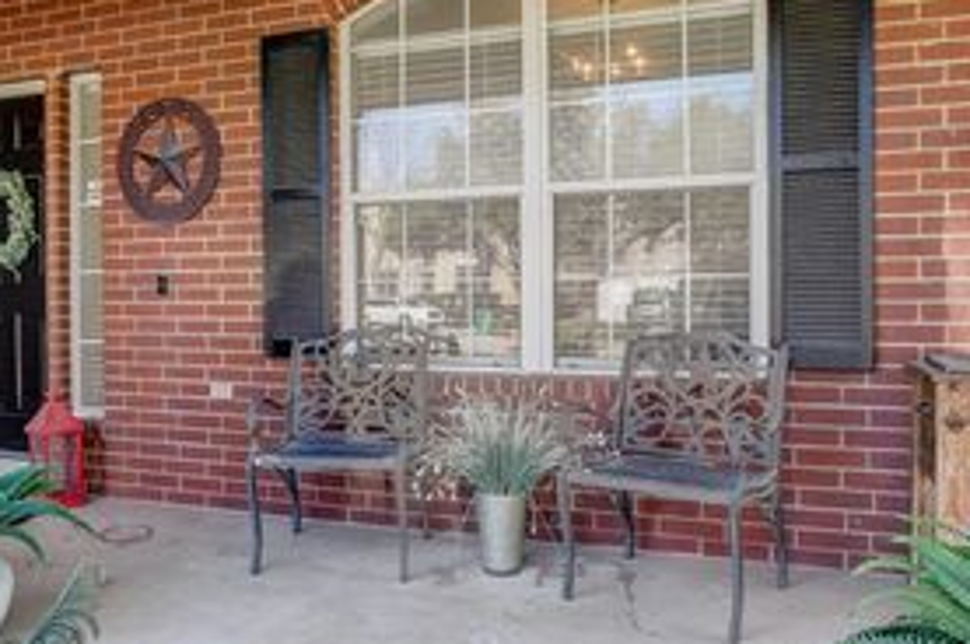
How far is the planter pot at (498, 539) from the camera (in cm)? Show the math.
Edge pixels: (501, 493), (501, 576)
Physical span ≈ 27.8 cm
Span in pixels = 576 - 493 = 83 px
Focal length ≈ 950 px
Depth = focal length * physical span / span in pixels = 950 * 27.8 / 83 = 318.2 cm
